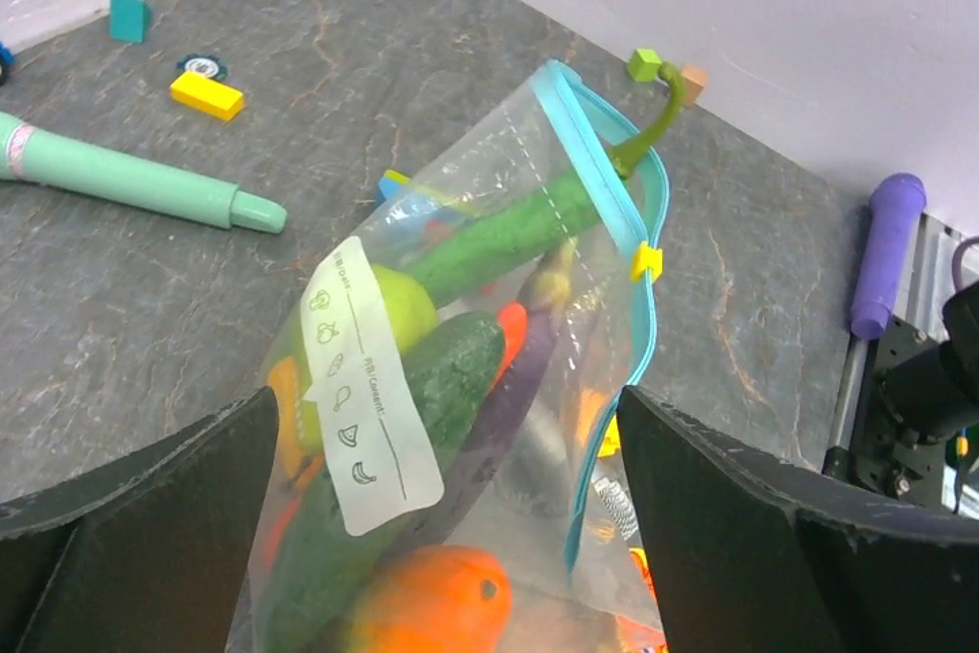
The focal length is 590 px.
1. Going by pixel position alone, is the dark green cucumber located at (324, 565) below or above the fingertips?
Below
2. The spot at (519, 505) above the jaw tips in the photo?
No
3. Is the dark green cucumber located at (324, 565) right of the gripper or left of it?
Left
